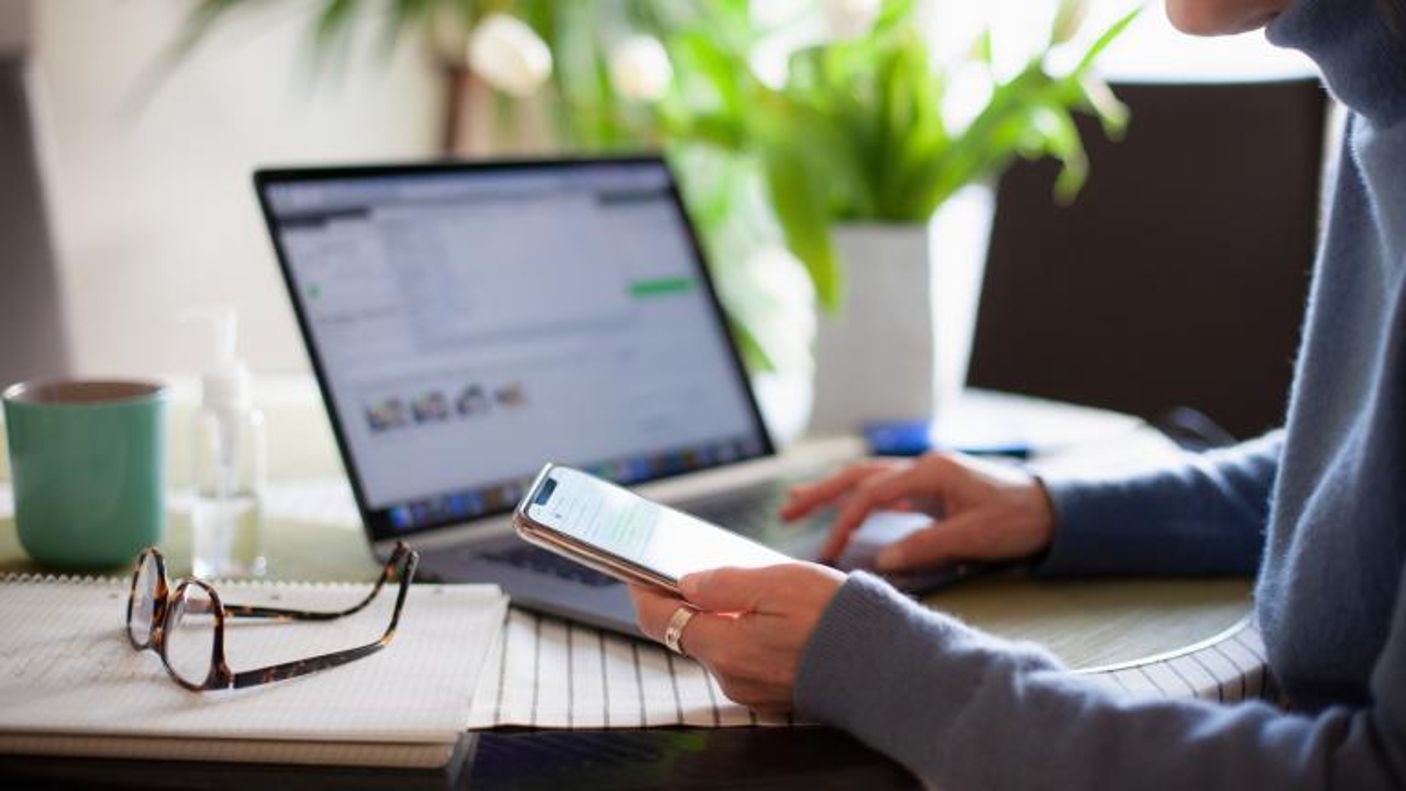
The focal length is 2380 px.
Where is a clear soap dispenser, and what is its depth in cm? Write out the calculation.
Position in the image: (226, 462)
Endpoints: (222, 308), (229, 575)
Size in the image = sqrt((229 - 222)^2 + (575 - 308)^2) = 267 px
Actual size: about 14.9 cm
Depth = focal length * actual size / size in the image = 2380 * 14.9 / 267 = 132.8 cm
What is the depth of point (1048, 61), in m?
1.725
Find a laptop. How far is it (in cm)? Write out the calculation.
Position in the image: (524, 359)
Endpoints: (255, 184), (815, 546)
Size in the image = sqrt((815 - 255)^2 + (546 - 184)^2) = 667 px
Actual size: about 40.8 cm
Depth = focal length * actual size / size in the image = 2380 * 40.8 / 667 = 145.6 cm
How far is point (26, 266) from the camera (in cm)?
175.3
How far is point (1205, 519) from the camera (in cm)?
138.1
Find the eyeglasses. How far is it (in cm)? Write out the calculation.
Position in the image: (207, 614)
Endpoints: (127, 628), (398, 617)
Size in the image = sqrt((398 - 127)^2 + (628 - 617)^2) = 271 px
Actual size: about 12.7 cm
Depth = focal length * actual size / size in the image = 2380 * 12.7 / 271 = 111.5 cm
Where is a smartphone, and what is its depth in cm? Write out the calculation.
Position in the image: (627, 530)
Endpoints: (520, 504), (791, 559)
Size in the image = sqrt((791 - 520)^2 + (559 - 504)^2) = 277 px
Actual size: about 13.5 cm
Depth = focal length * actual size / size in the image = 2380 * 13.5 / 277 = 116.0 cm
